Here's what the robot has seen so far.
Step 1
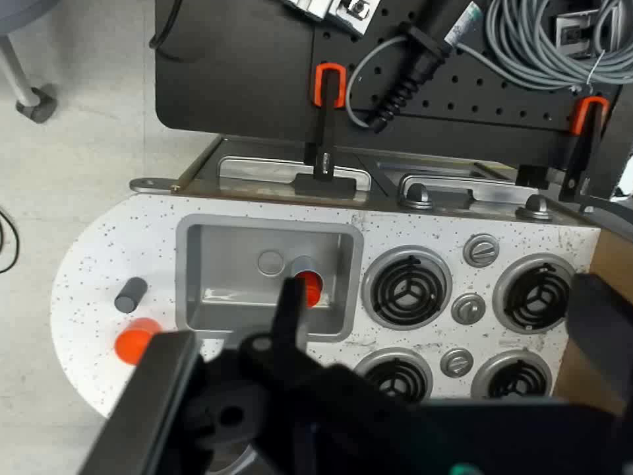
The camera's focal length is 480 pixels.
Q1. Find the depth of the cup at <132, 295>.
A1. 624 mm

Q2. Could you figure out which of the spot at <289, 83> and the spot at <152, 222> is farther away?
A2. the spot at <152, 222>

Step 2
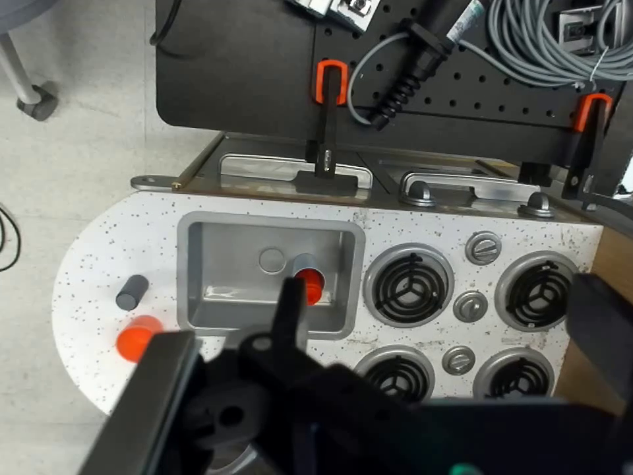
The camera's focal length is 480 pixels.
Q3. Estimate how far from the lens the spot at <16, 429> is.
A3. 1394 mm

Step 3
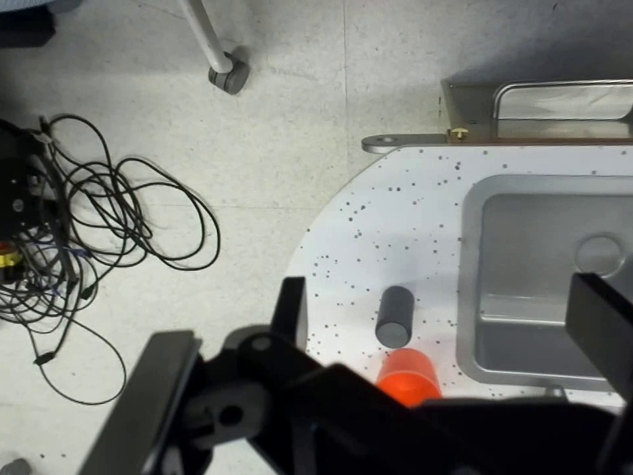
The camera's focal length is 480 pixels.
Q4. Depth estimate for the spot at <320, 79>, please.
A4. 891 mm

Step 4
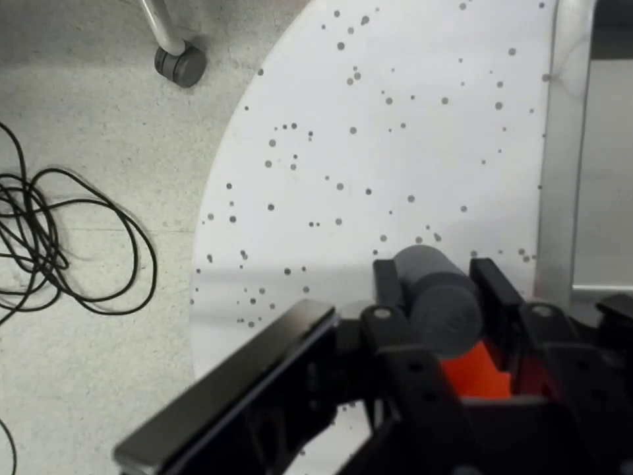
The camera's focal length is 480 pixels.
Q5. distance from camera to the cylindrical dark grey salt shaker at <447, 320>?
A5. 147 mm

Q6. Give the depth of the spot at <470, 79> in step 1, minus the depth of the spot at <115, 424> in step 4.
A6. -384 mm

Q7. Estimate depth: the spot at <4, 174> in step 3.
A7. 997 mm

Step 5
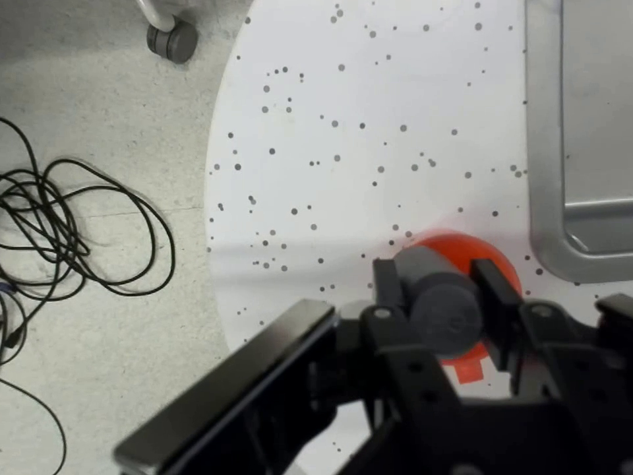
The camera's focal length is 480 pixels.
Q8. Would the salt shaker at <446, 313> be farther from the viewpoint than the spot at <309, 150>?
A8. no

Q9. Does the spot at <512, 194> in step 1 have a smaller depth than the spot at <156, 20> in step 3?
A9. yes

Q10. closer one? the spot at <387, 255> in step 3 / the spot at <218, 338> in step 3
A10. the spot at <387, 255> in step 3

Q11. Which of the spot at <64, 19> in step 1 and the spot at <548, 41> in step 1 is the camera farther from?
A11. the spot at <64, 19> in step 1

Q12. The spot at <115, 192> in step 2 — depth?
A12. 1185 mm

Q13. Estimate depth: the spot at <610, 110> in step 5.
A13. 258 mm

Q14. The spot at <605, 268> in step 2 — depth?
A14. 693 mm

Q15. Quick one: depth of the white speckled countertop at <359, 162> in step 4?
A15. 214 mm

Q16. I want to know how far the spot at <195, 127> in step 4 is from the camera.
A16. 796 mm

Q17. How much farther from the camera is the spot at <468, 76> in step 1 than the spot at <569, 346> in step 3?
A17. 110 mm

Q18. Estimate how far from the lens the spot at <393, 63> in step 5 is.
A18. 217 mm

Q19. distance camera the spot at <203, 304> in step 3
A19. 1135 mm

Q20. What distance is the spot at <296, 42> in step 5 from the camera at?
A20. 223 mm

